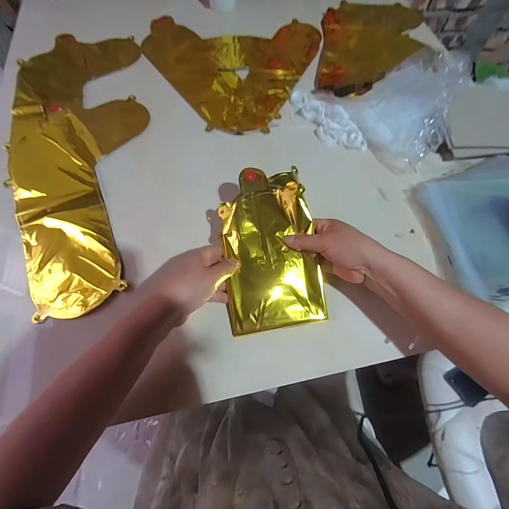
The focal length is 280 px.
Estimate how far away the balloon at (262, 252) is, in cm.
38.3
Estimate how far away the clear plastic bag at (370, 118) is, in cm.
52.6
